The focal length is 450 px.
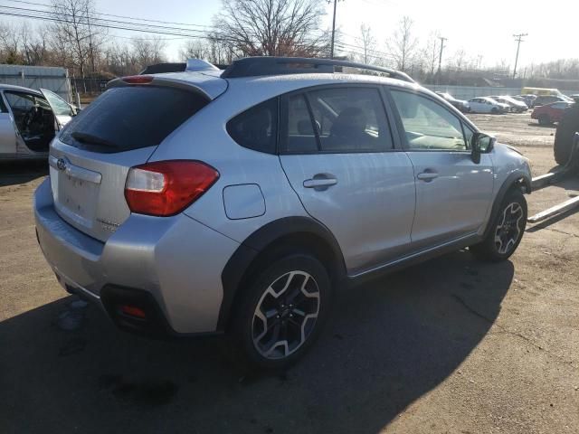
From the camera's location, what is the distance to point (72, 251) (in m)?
2.42

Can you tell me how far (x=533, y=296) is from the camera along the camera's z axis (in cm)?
391

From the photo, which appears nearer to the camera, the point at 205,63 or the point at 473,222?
the point at 205,63

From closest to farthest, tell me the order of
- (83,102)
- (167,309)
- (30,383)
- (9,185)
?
(167,309) < (30,383) < (9,185) < (83,102)

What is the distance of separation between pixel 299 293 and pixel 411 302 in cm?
137

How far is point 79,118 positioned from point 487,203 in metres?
3.40

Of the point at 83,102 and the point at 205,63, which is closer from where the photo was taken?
the point at 205,63

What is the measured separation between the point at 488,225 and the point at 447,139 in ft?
3.33

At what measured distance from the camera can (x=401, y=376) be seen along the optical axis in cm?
275

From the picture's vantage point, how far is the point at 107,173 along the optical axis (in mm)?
2299

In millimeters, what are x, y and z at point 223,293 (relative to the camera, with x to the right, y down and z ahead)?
(-339, 389, 2297)

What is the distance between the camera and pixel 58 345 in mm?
2969

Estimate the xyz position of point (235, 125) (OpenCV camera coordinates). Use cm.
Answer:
(-29, -49, 242)

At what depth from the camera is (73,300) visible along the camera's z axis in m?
3.54

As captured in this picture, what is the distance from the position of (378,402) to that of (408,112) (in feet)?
6.87

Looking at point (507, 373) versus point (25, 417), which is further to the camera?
point (507, 373)

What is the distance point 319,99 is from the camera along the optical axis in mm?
2869

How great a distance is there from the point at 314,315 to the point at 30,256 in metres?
3.11

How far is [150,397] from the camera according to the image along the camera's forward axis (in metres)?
2.52

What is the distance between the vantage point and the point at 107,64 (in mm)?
56031

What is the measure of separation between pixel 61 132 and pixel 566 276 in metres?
4.56

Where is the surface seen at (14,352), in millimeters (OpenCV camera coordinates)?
(-1765, 866, 2889)

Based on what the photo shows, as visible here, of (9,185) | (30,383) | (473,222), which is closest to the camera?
(30,383)
